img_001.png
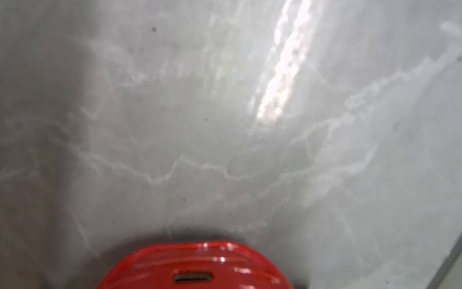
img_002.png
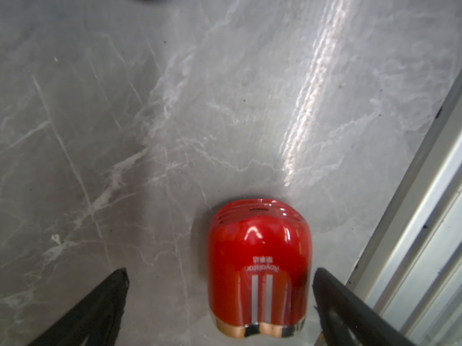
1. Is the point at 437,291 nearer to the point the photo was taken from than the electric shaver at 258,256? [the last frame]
no
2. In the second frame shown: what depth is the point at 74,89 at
Maybe 9.4 centimeters.
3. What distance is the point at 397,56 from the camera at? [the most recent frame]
9.6 centimeters.
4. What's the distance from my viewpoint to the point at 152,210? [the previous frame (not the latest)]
About 8.1 centimeters from the camera.
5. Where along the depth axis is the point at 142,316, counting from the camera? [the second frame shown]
The point at 142,316 sits about 14.3 centimeters away.
